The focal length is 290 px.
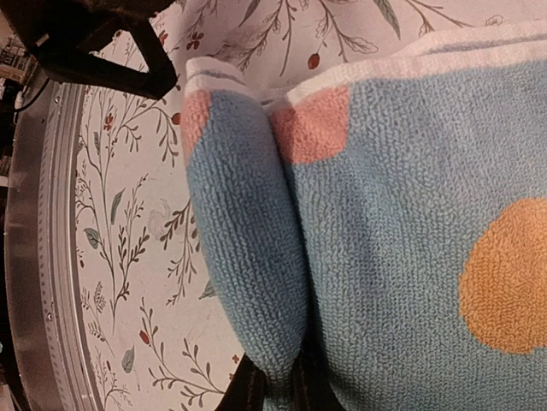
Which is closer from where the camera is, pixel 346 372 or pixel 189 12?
pixel 346 372

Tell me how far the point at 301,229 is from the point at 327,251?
1.1 cm

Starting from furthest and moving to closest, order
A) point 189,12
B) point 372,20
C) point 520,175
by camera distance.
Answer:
point 189,12 → point 372,20 → point 520,175

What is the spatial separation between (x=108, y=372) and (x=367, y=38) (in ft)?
0.90

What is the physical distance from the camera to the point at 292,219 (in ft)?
0.28

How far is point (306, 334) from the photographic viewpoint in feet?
0.27

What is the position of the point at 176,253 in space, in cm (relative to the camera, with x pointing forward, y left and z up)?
(14.4, 5.1, -2.6)

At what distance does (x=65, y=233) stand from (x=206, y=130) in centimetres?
24.7

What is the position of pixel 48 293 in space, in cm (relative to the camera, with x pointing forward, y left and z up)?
(25.8, 26.5, -10.5)

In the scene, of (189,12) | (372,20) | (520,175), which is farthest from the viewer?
(189,12)

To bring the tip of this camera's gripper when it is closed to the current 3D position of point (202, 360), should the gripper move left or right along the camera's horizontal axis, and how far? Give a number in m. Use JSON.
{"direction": "left", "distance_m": 0.037}

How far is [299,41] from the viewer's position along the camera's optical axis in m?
0.12

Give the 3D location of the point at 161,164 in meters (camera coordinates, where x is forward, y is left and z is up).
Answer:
(0.158, 0.065, 0.022)

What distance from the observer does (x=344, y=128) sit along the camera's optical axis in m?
0.08

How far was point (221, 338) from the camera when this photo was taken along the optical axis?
0.12 meters

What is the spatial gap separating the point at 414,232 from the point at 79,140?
29.1cm

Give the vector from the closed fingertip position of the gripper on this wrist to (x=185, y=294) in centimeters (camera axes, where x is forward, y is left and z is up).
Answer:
(4.5, 4.7, 0.6)

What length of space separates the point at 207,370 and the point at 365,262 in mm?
101

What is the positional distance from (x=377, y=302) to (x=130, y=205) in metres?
0.16

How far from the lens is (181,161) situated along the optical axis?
0.15 metres

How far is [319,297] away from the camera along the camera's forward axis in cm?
8.1

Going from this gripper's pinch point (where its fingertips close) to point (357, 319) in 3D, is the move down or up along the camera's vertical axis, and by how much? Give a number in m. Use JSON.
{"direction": "up", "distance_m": 0.020}

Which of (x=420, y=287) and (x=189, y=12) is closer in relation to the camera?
(x=420, y=287)

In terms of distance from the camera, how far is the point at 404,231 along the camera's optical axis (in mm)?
74

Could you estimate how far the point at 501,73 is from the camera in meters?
0.06

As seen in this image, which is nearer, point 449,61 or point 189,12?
point 449,61

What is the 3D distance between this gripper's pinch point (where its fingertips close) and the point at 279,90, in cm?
10.6
